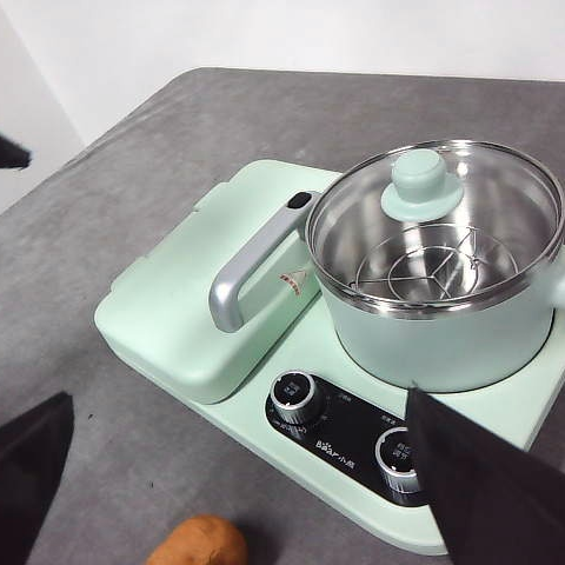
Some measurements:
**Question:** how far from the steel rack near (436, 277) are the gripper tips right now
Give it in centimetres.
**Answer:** 29.1

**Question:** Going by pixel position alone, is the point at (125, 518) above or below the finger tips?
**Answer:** below

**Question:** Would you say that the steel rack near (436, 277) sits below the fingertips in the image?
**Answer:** no

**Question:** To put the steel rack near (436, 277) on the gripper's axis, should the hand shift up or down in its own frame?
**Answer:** down

